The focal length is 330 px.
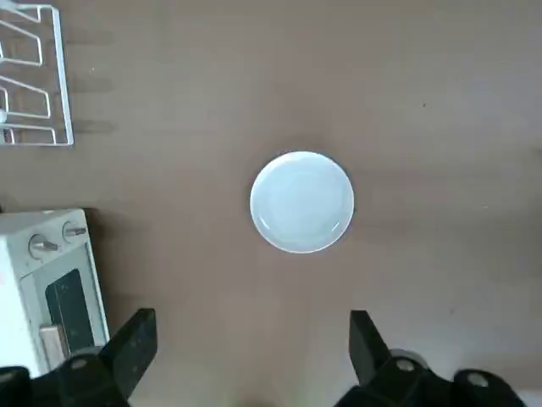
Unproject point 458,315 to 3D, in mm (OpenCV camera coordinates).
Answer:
(365, 209, 640)

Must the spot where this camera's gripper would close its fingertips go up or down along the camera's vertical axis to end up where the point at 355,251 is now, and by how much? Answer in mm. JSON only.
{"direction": "down", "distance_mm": 31}

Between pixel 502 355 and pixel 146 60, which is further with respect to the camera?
pixel 502 355

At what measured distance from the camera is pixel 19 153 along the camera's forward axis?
60.9 cm

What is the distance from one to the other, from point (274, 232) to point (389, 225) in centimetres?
21.2

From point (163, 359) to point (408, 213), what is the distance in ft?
1.90

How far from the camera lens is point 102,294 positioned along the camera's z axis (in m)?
0.66

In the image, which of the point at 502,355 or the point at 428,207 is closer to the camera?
the point at 428,207

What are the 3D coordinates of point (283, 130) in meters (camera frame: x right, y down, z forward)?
(0.019, -0.138, 0.581)

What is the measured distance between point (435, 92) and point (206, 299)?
568 mm

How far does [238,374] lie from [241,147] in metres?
0.47

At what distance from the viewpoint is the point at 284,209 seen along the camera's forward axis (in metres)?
0.60

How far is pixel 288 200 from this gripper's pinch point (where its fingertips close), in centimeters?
45.0

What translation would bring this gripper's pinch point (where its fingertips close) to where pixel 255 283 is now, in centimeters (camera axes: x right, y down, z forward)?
(-2.5, 9.7, 48.8)

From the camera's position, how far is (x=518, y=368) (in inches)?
25.93

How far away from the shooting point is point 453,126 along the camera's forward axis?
56.7 centimetres

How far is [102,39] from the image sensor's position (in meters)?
0.56

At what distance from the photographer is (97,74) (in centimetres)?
57.4

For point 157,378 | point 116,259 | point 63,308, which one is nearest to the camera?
point 63,308

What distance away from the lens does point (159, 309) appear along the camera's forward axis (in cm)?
66.4

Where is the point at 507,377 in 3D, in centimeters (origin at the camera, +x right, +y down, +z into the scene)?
(47.9, 34.5, 66.4)

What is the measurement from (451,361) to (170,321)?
1.897 feet

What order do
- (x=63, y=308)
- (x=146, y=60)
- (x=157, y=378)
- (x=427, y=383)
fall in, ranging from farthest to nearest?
(x=157, y=378)
(x=146, y=60)
(x=63, y=308)
(x=427, y=383)

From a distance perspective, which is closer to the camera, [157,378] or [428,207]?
[428,207]

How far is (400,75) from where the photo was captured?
554mm

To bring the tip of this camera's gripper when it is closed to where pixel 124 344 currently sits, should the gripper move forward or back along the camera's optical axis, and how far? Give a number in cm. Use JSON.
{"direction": "back", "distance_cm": 4.5}

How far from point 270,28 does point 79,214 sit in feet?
1.53
